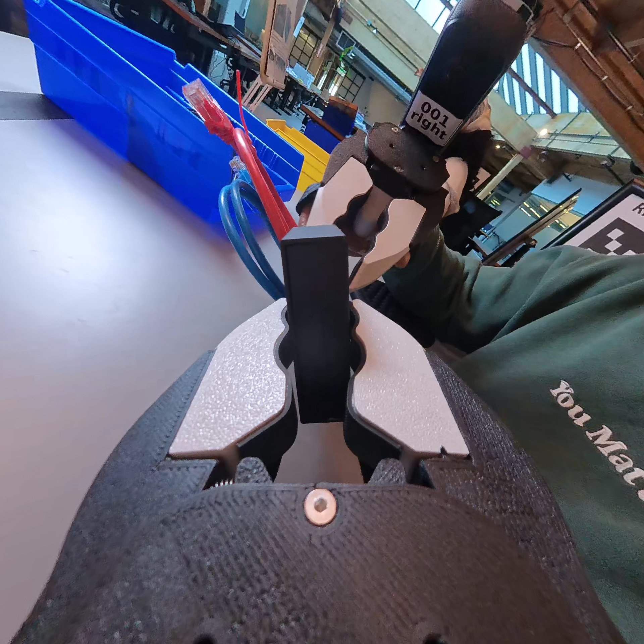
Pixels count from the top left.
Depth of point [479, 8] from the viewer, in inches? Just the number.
5.6

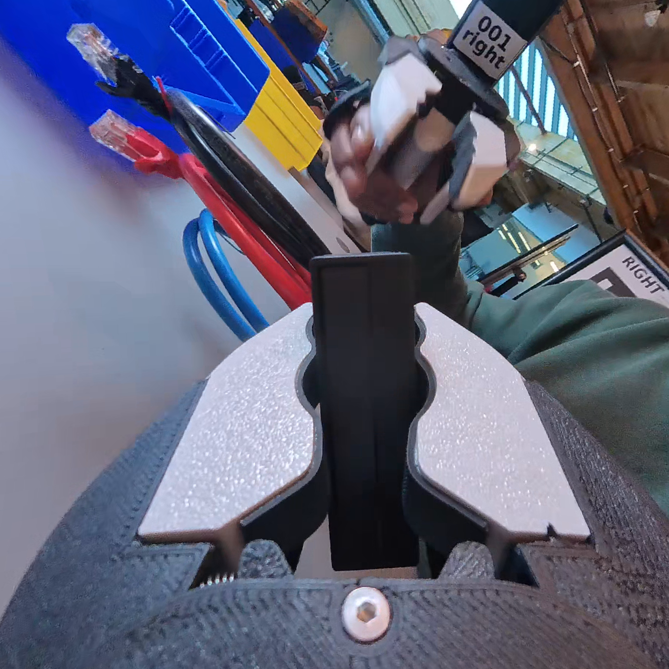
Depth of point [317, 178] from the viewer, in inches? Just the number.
39.0

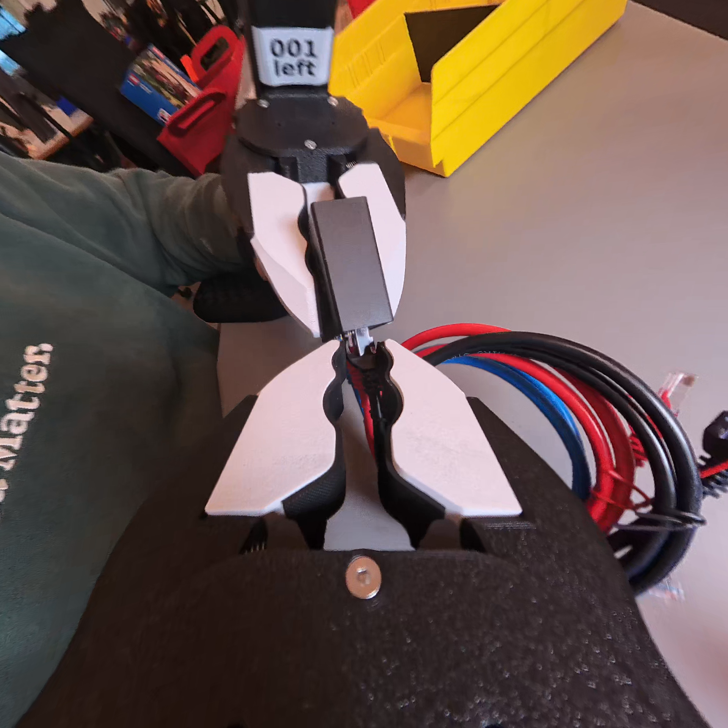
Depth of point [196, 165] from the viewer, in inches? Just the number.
34.7

